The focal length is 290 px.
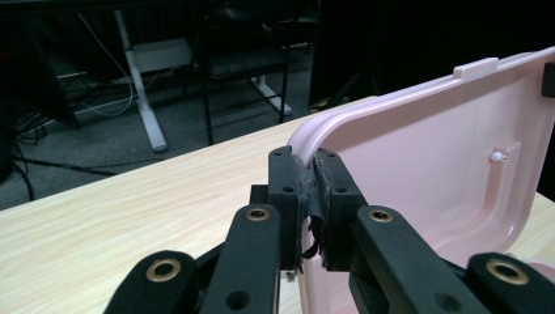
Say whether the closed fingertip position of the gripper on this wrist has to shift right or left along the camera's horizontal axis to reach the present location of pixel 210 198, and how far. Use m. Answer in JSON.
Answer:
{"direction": "left", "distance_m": 0.110}

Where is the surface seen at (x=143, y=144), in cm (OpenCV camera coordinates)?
(-69.1, -6.5, 146.2)

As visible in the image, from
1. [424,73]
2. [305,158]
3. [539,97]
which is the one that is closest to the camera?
[305,158]

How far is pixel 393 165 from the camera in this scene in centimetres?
17.0

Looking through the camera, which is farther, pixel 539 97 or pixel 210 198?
pixel 210 198

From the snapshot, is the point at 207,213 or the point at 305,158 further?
the point at 207,213

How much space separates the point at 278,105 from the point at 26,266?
60.49 inches

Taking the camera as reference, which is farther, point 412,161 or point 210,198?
point 210,198

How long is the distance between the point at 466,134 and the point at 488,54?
3.346 ft

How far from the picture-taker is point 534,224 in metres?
0.411

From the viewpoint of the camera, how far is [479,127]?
0.196 metres

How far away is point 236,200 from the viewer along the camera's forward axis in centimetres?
42.4

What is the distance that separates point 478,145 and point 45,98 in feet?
5.425

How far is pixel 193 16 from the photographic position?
171.6cm

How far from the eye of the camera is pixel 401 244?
0.061 m

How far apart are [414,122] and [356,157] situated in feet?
0.153

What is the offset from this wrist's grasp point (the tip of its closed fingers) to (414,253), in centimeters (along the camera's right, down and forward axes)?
(1.9, 1.2, -5.5)

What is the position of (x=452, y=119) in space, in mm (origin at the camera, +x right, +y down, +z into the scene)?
(113, -24, 182)

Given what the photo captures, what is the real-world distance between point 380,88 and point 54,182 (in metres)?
1.581

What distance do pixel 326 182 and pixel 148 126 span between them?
161.7 centimetres

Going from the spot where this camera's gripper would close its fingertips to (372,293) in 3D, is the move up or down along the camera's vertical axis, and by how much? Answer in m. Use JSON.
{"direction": "down", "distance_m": 0.026}

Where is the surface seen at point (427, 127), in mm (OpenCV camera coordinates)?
(92, -18, 174)

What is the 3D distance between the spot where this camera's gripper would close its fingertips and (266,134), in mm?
442

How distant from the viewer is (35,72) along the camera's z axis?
3.888 ft

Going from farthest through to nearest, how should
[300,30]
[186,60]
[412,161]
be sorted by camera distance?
[300,30] → [186,60] → [412,161]

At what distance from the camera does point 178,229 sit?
1.250ft

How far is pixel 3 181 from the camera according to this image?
1222 mm
